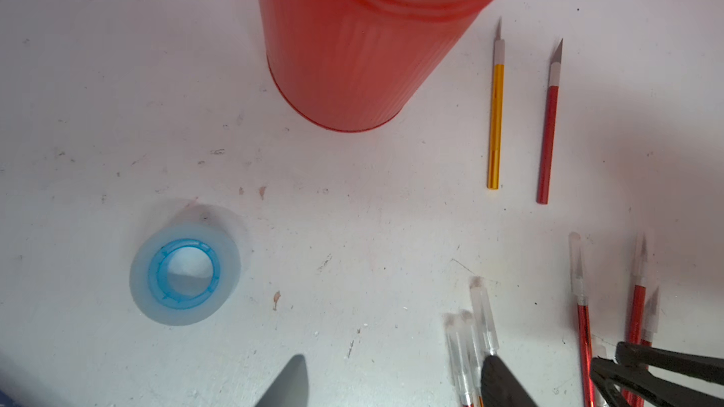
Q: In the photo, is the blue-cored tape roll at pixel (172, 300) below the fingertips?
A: No.
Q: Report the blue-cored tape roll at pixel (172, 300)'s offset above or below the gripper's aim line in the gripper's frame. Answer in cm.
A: 4.4 cm down.
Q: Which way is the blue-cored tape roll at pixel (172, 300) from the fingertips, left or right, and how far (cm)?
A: 11.7 cm left.
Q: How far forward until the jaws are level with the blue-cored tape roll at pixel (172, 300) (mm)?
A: 72 mm.
